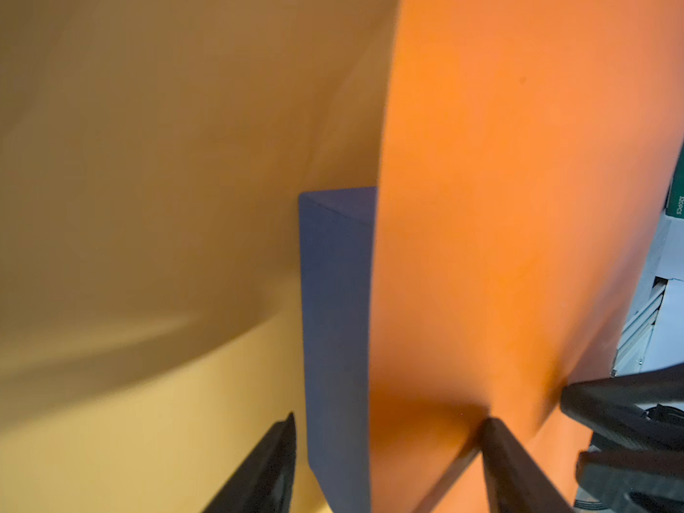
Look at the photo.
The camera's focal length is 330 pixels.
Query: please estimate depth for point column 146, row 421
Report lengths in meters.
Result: It's about 0.118 m away.
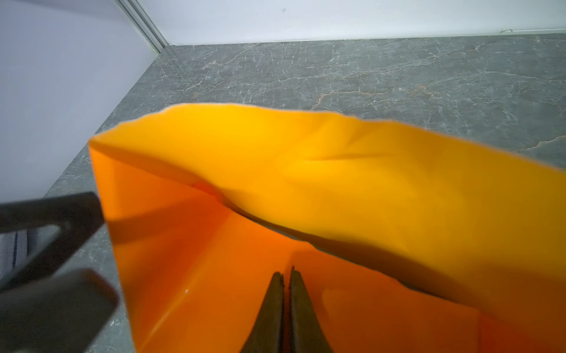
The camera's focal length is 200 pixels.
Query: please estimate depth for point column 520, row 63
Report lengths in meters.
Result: It's about 0.262 m away.
